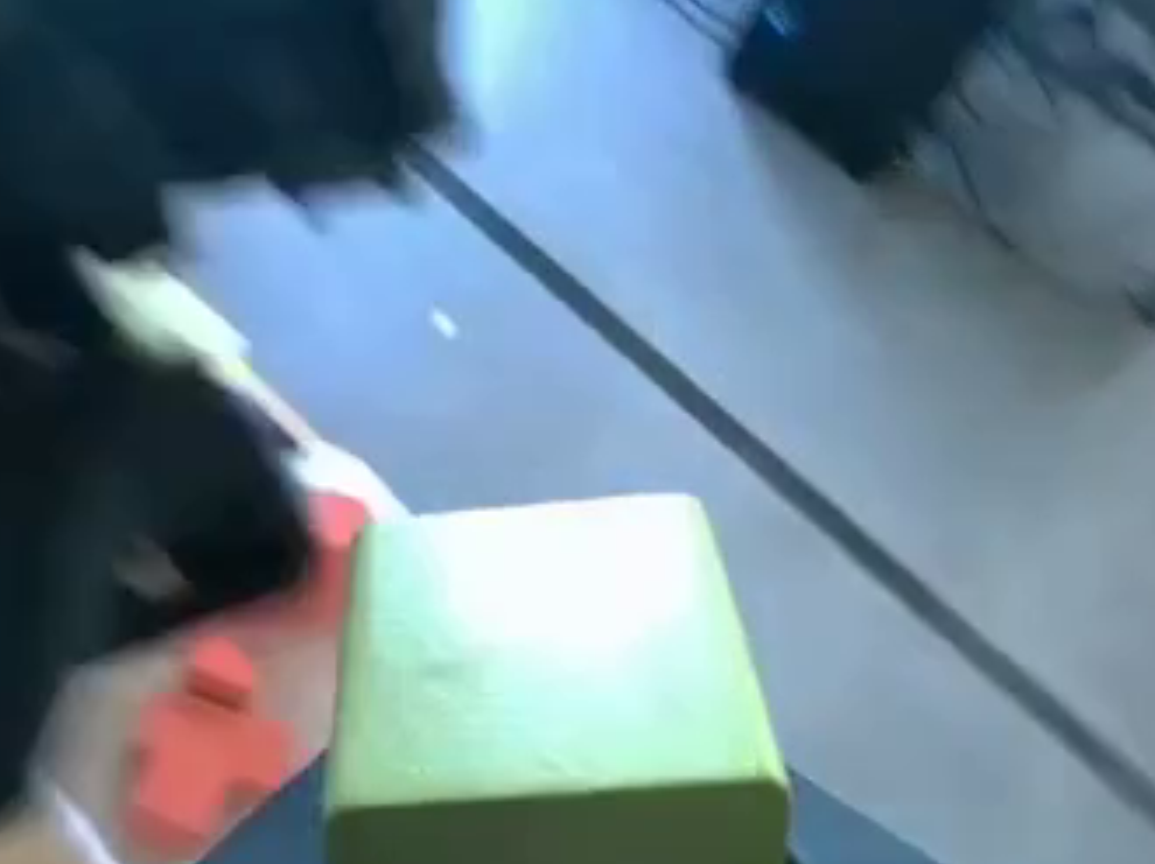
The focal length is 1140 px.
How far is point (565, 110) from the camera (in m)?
2.49
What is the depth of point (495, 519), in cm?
10.0
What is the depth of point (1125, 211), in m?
2.78
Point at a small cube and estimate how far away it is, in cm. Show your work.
Location: (558, 785)
Endpoints: (327, 786), (777, 755)
Span in pixels = sqrt((777 - 327)^2 + (786 - 755)^2) = 451 px
True span ≈ 3.1 cm
Distance = focal length * true span / span in pixels = 1140 * 3.1 / 451 = 7.8 cm
